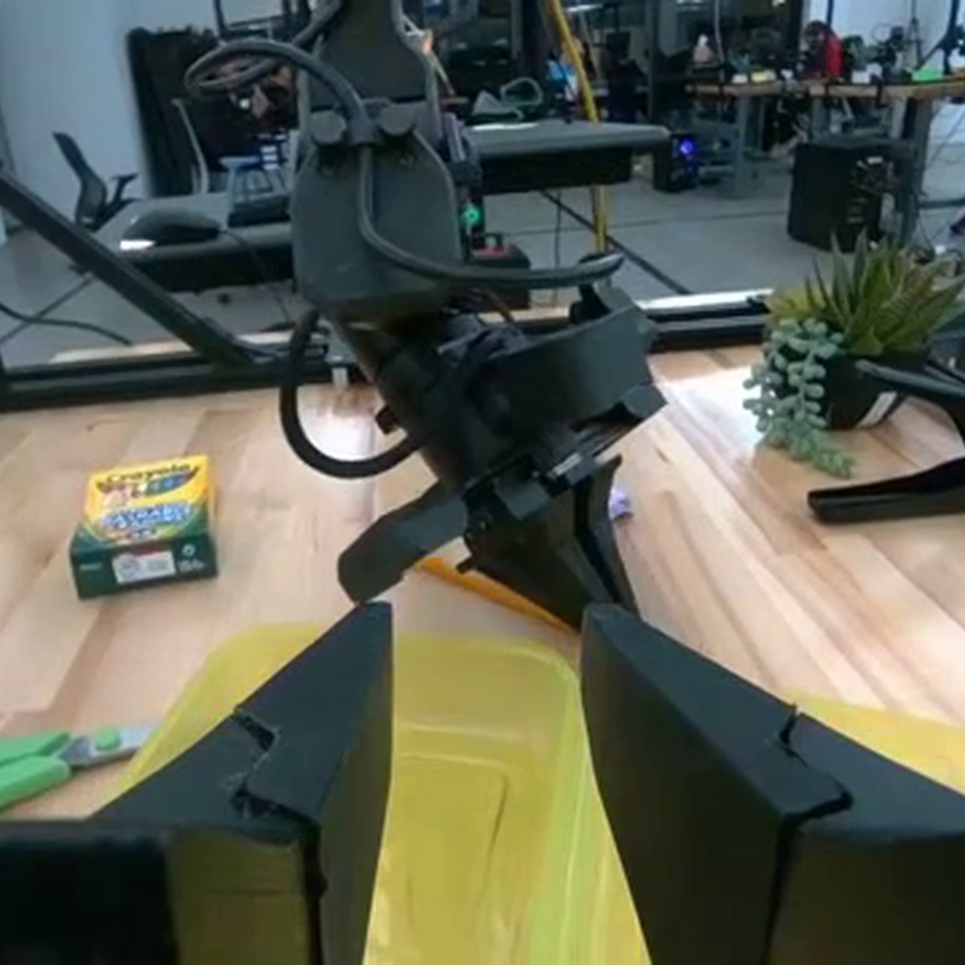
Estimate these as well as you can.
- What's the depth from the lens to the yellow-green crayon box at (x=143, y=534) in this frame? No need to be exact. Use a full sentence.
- The camera is separated from the yellow-green crayon box at (x=143, y=534) by 0.45 metres.
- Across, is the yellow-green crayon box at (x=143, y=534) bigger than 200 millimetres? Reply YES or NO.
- NO
